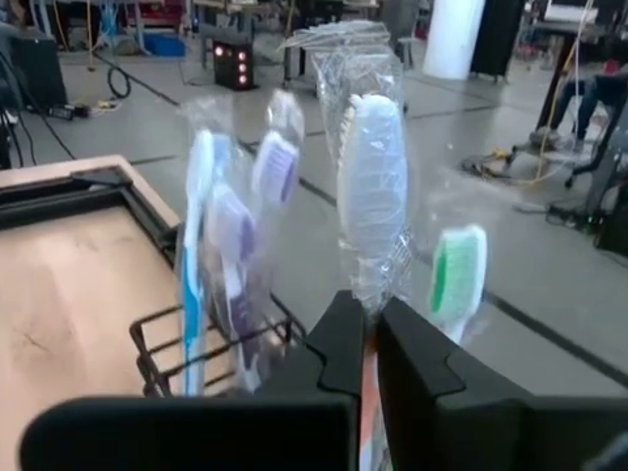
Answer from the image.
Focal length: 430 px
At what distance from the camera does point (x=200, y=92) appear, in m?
4.450 meters
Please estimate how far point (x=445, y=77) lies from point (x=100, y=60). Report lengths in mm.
4441 millimeters
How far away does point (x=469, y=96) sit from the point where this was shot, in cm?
518.6 centimeters
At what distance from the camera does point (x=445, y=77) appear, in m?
5.831 meters
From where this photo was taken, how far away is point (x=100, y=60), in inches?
202.6 inches
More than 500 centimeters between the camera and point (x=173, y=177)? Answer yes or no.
No
